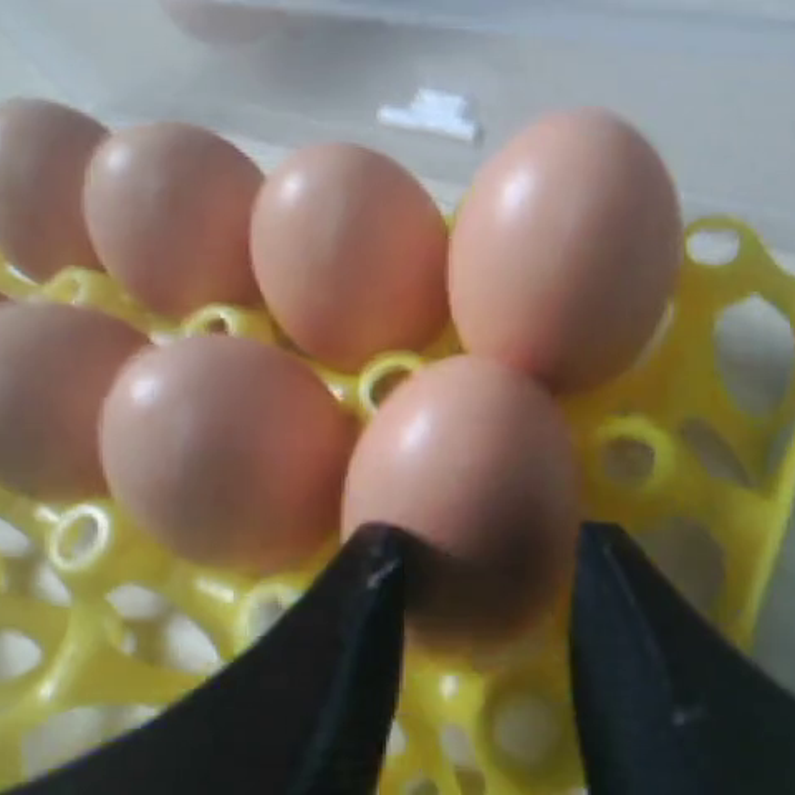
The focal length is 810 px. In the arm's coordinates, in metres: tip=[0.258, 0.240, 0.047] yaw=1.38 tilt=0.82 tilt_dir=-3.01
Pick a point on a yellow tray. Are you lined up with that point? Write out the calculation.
Yellow tray: pixel (467, 719)
Spot straight below the gripper: (492, 579)
Gap right in the picture ≈ -0.011 m
Gap up in the picture ≈ -0.019 m
Picture right, in the arm's axes = (cos(yaw), sin(yaw)) = (cos(1.38), sin(1.38)) = (0.190, 0.982)
Picture up, in the arm's axes = (-sin(yaw), cos(yaw)) = (-0.982, 0.190)
Move = gap right * picture right + gap up * picture up = -0.011 * (0.190, 0.982) + (-0.019) * (-0.982, 0.190) = (0.017, -0.014) m
Goal = tip + move = (0.258, 0.240) + (0.017, -0.014) = (0.275, 0.226) m
Distance to move = sqrt(0.017^2 + (-0.014)^2) = 0.022 m
Lined up (within 0.02 m)? 0.022 >= 0.02, so no
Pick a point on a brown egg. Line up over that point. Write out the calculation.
Brown egg: pixel (350, 232)
Spot straight below the gripper: (492, 579)
Gap right in the picture ≈ -0.030 m
Gap up in the picture ≈ 0.066 m
Picture right, in the arm's axes = (cos(yaw), sin(yaw)) = (cos(1.38), sin(1.38)) = (0.190, 0.982)
Picture up, in the arm's axes = (-sin(yaw), cos(yaw)) = (-0.982, 0.190)
Move = gap right * picture right + gap up * picture up = -0.030 * (0.190, 0.982) + 0.066 * (-0.982, 0.190) = (-0.071, -0.017) m
Goal = tip + move = (0.258, 0.240) + (-0.071, -0.017) = (0.187, 0.223) m
Distance to move = sqrt((-0.071)^2 + (-0.017)^2) = 0.073 m
Already lined up (within 0.02 m)? 0.073 >= 0.02, so no
